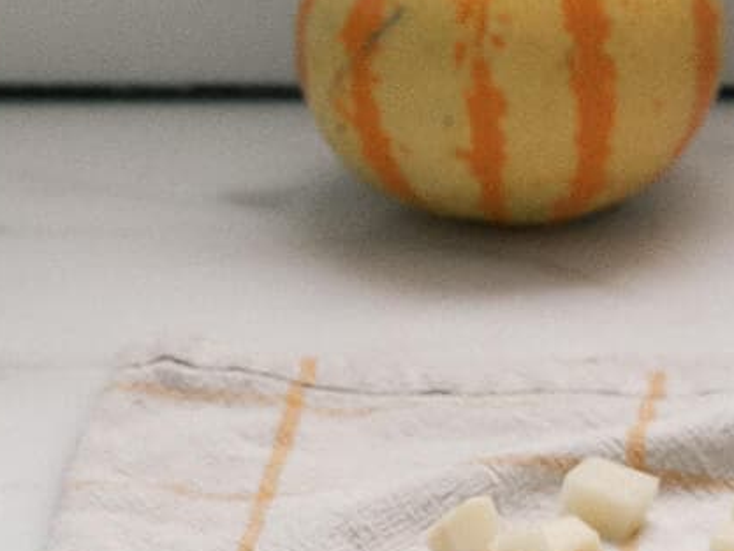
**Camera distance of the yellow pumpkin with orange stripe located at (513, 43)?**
It's 117 cm away.

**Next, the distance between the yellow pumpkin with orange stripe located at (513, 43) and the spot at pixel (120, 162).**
Somewhere around 14 cm.

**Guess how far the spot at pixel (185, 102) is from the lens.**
About 130 cm from the camera.

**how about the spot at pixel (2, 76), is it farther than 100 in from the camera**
No.

